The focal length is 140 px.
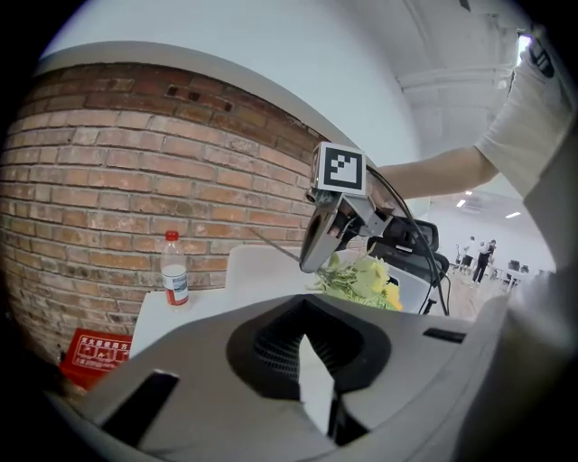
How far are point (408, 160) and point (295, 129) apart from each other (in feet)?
4.785

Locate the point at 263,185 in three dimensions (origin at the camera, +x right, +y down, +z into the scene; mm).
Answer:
(-120, -150, 465)

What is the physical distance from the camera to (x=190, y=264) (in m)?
0.362

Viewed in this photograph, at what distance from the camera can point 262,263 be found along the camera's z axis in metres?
0.287

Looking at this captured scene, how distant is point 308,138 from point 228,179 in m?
0.378

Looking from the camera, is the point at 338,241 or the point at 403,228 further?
the point at 403,228

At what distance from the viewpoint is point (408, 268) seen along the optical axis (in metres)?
0.625

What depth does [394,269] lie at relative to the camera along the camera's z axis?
0.295 metres

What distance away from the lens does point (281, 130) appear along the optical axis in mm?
450

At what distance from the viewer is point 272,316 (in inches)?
2.84

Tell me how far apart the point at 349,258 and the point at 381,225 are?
0.218 m

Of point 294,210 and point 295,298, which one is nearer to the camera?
point 295,298

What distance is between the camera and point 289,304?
0.293 feet

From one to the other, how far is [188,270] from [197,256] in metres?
0.056

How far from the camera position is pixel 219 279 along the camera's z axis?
1.403 ft

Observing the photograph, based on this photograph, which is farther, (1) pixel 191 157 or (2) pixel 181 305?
(1) pixel 191 157

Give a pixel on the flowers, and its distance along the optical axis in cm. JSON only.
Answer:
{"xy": [367, 281], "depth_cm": 20.1}

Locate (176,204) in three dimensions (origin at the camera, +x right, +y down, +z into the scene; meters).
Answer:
(-0.344, -0.066, 0.312)
